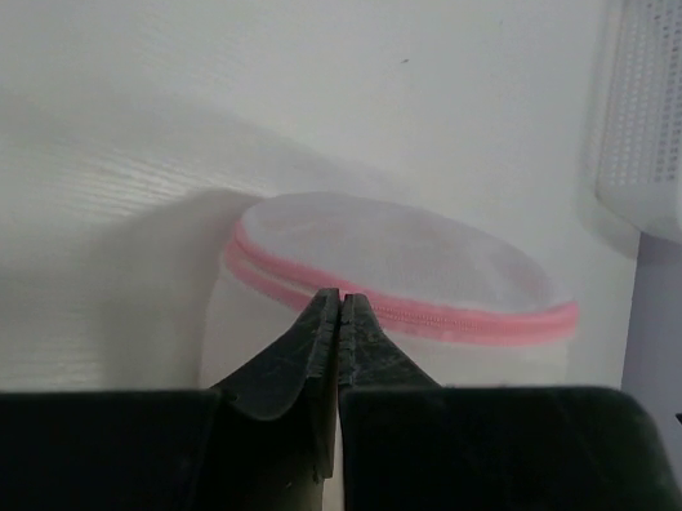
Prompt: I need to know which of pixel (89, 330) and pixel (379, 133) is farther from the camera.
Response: pixel (379, 133)

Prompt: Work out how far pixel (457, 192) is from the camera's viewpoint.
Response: approx. 16.5 inches

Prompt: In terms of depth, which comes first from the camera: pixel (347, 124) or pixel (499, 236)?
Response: pixel (347, 124)

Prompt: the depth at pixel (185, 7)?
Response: approx. 9.9 inches

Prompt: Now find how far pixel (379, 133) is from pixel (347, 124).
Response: approx. 1.2 inches

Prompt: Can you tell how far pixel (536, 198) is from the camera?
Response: approx. 20.2 inches

